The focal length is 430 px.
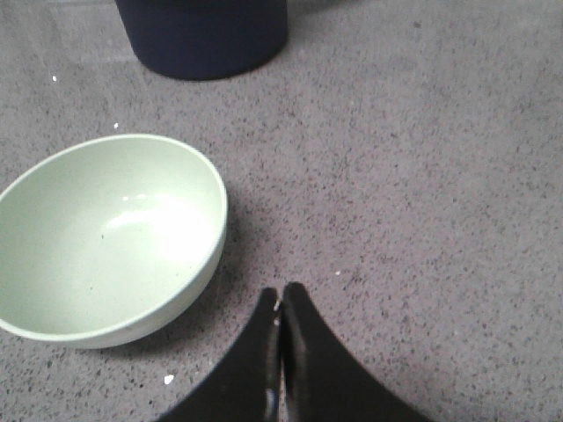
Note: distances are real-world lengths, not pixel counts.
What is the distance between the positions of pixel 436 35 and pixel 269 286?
0.314 metres

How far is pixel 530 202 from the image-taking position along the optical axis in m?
0.290

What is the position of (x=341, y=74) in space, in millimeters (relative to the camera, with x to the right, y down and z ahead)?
(58, -116, 397)

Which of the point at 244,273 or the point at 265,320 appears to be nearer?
the point at 265,320

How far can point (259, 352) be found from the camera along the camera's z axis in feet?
0.265

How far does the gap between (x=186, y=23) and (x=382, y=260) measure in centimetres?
24.8

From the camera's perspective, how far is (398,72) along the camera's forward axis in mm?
393

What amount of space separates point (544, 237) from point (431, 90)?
0.522 ft

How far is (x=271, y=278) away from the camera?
266 millimetres

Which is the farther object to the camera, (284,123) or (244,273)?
(284,123)

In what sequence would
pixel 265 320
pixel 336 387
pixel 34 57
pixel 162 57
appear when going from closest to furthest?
1. pixel 336 387
2. pixel 265 320
3. pixel 162 57
4. pixel 34 57

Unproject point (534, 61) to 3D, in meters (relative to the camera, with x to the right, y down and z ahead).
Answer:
(0.228, -0.124, 0.390)

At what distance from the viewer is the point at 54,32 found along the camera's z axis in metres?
0.481

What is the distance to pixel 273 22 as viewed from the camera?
0.398 metres

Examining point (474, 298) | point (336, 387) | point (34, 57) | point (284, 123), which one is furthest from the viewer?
point (34, 57)

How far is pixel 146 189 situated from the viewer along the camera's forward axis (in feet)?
0.974

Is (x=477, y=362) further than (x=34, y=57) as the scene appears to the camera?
No

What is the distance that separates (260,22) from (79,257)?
0.246 meters

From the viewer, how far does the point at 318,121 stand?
0.356 m

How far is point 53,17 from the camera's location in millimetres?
506

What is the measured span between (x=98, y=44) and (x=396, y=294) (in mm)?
397

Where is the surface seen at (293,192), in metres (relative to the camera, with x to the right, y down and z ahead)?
(0.011, -0.006, 0.309)

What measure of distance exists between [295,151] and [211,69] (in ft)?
0.407
